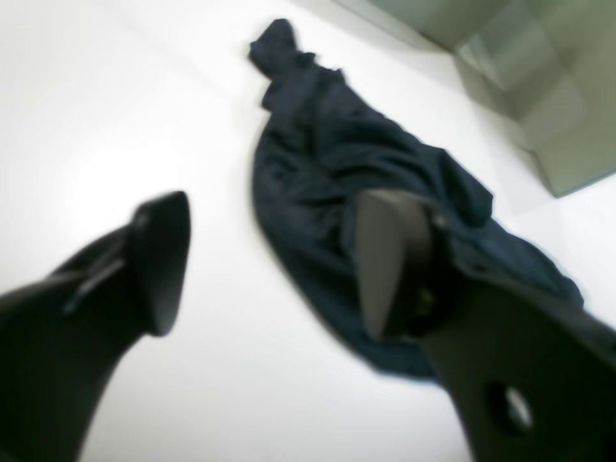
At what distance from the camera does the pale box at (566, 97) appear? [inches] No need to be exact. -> The pale box at (566, 97) sits about 26in away.
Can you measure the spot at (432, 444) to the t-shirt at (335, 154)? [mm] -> 268mm or so.
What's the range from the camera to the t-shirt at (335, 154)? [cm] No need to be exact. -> Roughly 36cm.
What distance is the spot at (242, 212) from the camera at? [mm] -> It's roughly 285mm from the lens.
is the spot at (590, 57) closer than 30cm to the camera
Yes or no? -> No.
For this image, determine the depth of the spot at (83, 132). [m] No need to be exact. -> I'd estimate 0.24m.
